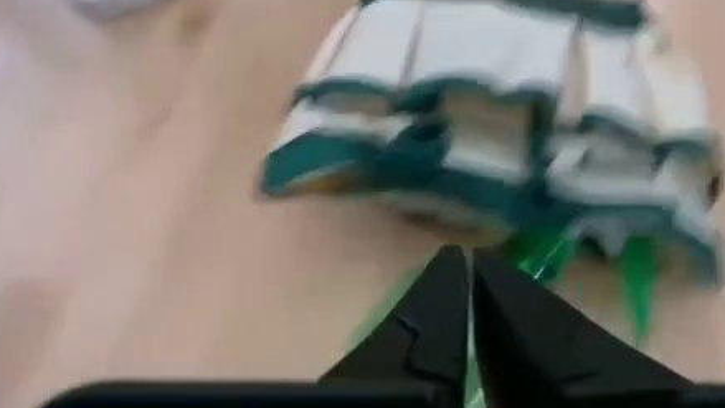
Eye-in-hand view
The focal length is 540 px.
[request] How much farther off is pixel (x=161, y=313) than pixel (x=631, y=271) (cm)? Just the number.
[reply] 4.6
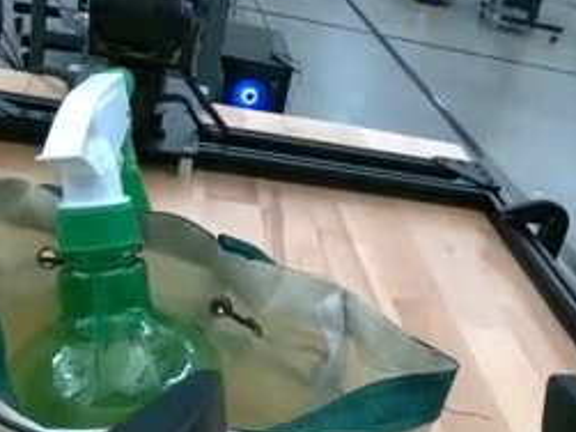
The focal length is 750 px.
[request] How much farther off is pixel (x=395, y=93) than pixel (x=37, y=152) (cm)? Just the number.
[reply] 325.8
